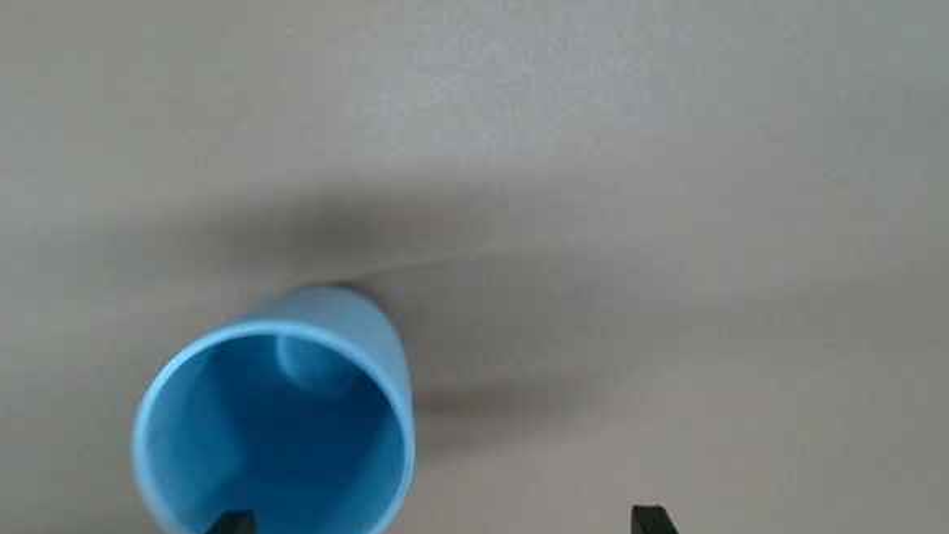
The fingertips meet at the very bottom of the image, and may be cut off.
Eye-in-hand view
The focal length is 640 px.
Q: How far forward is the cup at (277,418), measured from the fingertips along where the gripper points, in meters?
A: 0.10
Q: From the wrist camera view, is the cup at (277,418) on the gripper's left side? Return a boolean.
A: True
